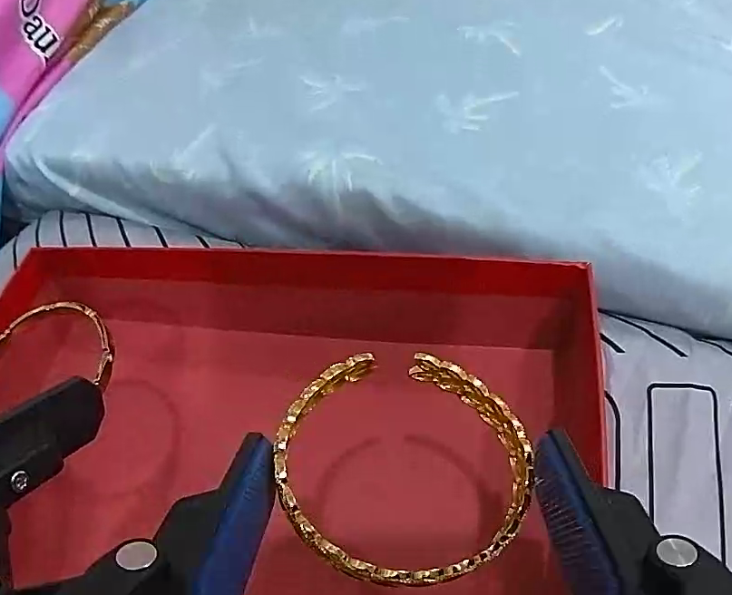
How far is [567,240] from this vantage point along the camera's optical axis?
20.7 centimetres

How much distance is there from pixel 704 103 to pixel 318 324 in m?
0.23

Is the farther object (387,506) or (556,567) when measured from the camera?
(387,506)

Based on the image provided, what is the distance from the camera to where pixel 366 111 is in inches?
10.84

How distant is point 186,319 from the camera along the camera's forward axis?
0.785 feet

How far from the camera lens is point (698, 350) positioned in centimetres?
19.5

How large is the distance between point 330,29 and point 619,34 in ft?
0.63

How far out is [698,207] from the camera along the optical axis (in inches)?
8.13

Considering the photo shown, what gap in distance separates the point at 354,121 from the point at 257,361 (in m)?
0.13

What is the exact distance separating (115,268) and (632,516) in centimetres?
21.6

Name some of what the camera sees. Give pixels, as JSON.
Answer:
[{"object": "bangle", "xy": [41, 317]}, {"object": "gold leaf-pattern open cuff", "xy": [403, 571]}]

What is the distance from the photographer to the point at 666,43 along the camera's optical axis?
0.30 meters

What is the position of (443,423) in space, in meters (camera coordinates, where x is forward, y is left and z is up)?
(0.197, -0.027, -0.045)

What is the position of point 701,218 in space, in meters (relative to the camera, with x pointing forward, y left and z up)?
(0.203, -0.139, 0.034)

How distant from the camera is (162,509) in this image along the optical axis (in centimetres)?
19.0

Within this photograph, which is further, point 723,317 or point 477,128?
point 477,128

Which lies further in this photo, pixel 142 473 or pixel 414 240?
pixel 414 240

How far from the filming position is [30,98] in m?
0.36
